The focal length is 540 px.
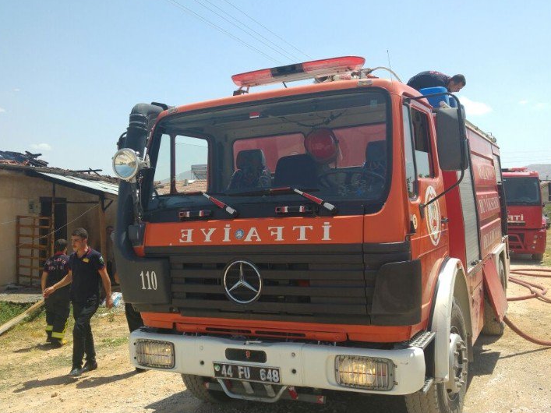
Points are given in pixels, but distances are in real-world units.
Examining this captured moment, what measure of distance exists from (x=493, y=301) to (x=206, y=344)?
11.3 ft

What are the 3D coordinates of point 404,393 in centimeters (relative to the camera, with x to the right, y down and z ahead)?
(73, 106, 309)

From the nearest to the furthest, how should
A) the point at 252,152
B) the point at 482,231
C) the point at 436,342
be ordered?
the point at 436,342 < the point at 252,152 < the point at 482,231

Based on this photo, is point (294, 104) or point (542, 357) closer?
point (294, 104)

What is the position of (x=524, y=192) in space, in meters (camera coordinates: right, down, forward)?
(6.56, -0.36, 14.59)

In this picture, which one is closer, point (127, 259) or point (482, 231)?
point (127, 259)

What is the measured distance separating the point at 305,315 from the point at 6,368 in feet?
17.5

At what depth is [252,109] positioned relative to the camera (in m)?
3.82

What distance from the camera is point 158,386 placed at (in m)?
5.33

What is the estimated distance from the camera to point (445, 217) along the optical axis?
426 cm

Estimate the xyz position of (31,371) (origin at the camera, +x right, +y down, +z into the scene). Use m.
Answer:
(-3.07, 2.07, 6.67)

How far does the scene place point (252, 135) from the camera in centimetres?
408

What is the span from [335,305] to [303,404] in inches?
70.5

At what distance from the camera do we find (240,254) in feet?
11.2

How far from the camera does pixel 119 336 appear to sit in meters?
8.22

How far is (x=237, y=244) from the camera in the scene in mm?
3427

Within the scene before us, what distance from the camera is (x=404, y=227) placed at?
319cm

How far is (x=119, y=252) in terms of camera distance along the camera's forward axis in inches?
151

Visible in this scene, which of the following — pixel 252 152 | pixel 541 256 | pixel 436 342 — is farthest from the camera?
pixel 541 256

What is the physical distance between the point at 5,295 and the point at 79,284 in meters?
5.93

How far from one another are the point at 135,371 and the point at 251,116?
145 inches

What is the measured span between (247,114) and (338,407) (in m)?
2.52

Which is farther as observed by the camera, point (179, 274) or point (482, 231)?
point (482, 231)
